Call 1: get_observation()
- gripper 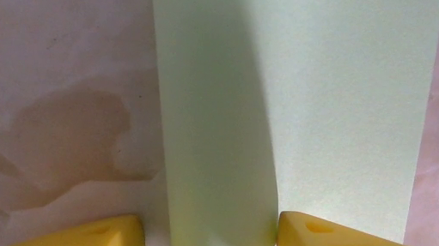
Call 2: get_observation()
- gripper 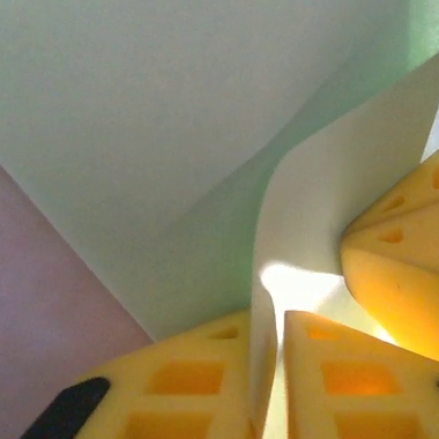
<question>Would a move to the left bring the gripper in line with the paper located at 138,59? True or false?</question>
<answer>True</answer>
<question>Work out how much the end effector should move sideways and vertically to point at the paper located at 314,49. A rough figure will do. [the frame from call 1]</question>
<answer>Right by 3 cm, then up by 5 cm</answer>
